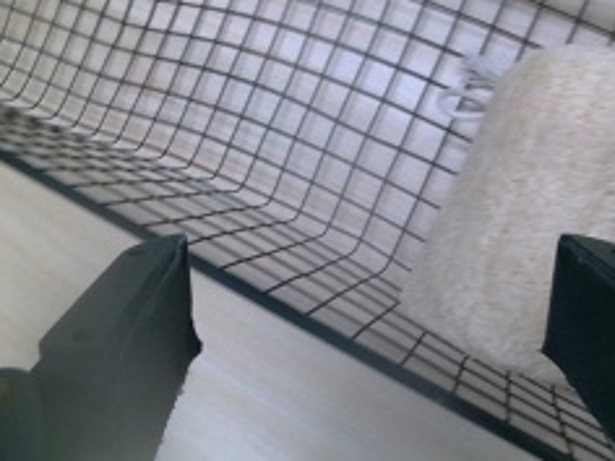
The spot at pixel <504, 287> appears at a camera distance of 130 millimeters.
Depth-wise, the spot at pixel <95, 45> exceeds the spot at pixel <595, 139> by 134 millimeters.
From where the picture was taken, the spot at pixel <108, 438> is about 69 millimeters away.
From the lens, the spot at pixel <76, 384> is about 66 millimeters away.
